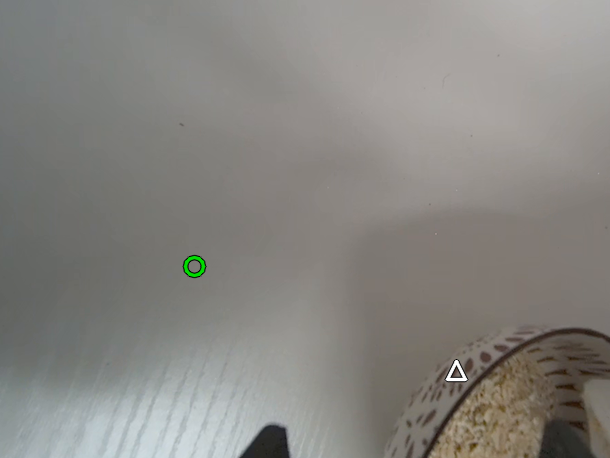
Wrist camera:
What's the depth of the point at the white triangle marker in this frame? Roughly 13.8 cm
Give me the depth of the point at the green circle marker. Roughly 15.8 cm
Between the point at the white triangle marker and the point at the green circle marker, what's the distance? Roughly 8.6 cm
